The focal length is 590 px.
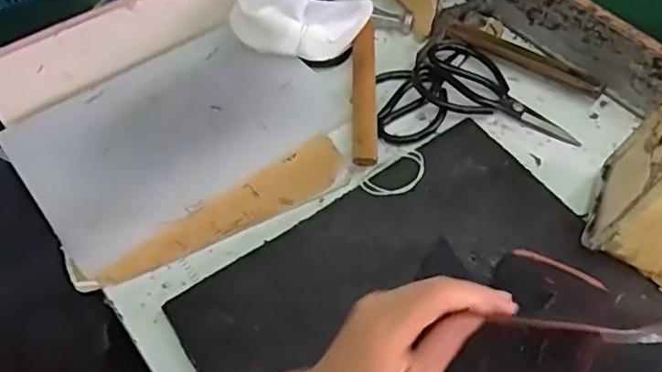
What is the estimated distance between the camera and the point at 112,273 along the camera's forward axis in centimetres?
52.9

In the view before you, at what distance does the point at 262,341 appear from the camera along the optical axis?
469 millimetres

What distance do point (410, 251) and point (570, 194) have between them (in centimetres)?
18.1

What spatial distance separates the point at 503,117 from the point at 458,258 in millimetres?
197

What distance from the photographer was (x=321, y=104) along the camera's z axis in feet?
2.101

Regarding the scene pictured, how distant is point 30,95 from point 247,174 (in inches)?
9.51

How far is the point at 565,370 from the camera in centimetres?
43.3

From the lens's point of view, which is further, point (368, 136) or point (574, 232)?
point (368, 136)

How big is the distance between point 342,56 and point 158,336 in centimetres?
36.0

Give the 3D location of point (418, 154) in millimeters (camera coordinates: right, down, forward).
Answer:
(87, -32, 578)

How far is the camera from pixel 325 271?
0.507 meters

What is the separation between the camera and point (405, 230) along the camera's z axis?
0.521 metres

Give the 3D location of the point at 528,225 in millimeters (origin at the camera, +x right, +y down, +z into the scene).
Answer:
(182, 36, 528)

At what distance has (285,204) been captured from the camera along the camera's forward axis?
22.40 inches

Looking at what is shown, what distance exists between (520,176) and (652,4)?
1.671 m

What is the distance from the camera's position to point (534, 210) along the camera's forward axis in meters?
0.536

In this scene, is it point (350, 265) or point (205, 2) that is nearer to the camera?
point (350, 265)

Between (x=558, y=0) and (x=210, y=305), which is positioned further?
(x=558, y=0)

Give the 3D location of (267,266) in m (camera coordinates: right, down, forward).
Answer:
(-0.054, 0.069, 0.519)

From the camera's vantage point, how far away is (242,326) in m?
0.478

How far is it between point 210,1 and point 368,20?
18.3 cm

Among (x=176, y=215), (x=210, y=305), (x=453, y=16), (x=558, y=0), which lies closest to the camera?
(x=210, y=305)

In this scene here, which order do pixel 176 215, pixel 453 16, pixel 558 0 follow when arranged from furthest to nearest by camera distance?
1. pixel 453 16
2. pixel 558 0
3. pixel 176 215
